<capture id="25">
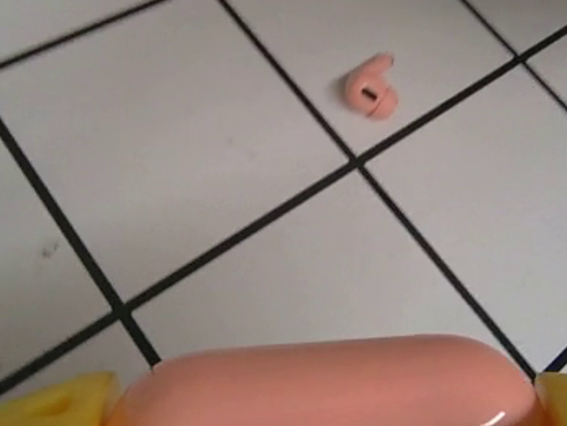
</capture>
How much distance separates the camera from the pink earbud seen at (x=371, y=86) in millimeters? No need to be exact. 242 millimeters
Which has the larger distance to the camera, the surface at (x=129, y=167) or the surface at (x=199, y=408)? The surface at (x=129, y=167)
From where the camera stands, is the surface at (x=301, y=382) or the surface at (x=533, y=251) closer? The surface at (x=301, y=382)
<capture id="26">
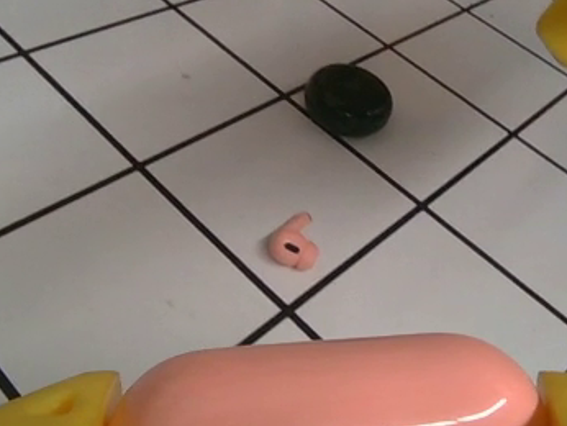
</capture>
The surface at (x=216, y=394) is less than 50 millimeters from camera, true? Nope
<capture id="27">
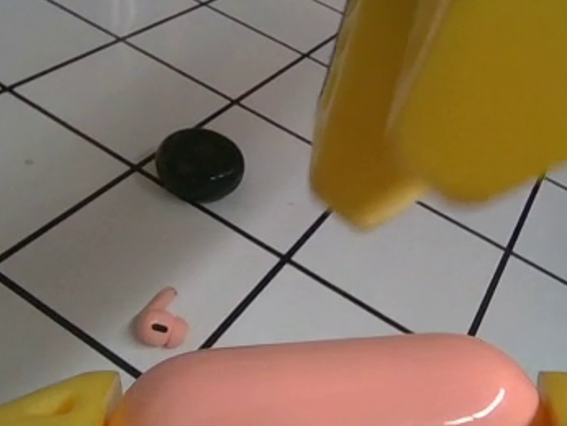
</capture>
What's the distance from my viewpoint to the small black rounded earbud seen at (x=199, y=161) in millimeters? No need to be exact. 352 millimeters
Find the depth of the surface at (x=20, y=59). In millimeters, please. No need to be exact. 415 millimeters
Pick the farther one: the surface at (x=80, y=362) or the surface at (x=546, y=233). The surface at (x=546, y=233)
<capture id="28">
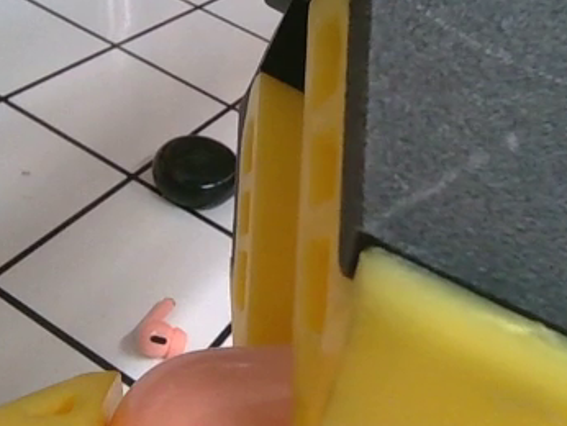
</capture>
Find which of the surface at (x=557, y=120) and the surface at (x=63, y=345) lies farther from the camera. The surface at (x=63, y=345)
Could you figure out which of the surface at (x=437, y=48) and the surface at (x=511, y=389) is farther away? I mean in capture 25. The surface at (x=437, y=48)
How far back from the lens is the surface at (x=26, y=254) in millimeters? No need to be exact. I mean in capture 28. 311 millimeters
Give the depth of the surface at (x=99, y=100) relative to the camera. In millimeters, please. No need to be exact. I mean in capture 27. 403 millimeters
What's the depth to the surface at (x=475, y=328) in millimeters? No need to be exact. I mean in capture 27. 336 millimeters
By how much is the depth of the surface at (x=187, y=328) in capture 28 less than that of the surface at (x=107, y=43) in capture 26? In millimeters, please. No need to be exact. 62 millimeters
